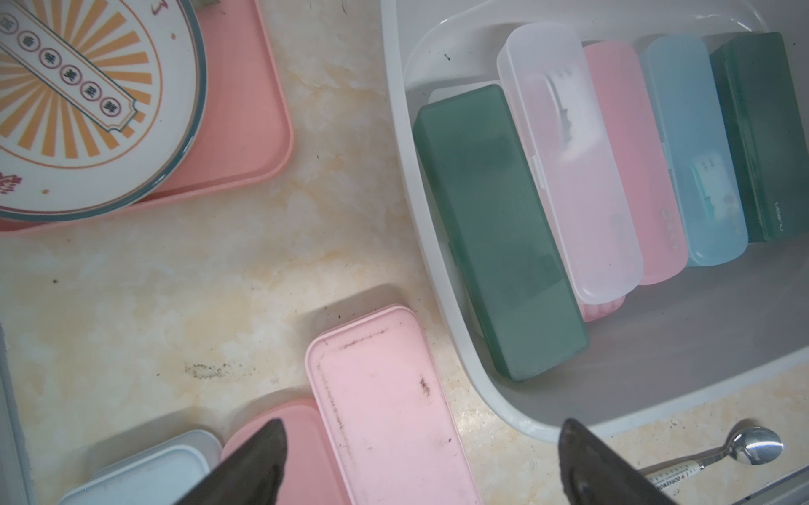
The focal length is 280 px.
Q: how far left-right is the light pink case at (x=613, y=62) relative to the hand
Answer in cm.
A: right by 17.7 centimetres
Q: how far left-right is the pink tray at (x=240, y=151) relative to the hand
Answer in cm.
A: left by 13.8 centimetres
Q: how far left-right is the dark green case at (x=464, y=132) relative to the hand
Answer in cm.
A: right by 3.7 centimetres
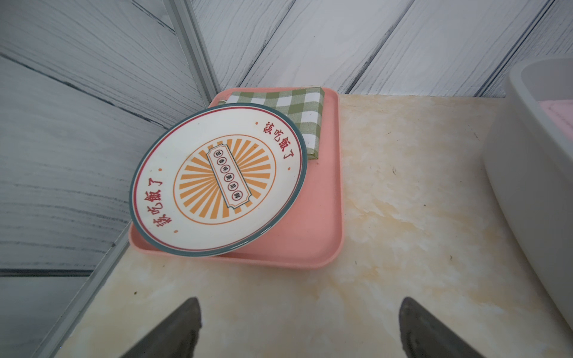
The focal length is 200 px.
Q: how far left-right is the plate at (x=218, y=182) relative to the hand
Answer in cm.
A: left by 8.8 centimetres
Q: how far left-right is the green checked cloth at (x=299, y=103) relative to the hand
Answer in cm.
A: right by 1.2 centimetres
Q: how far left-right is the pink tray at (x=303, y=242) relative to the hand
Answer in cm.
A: right by 1.1 centimetres
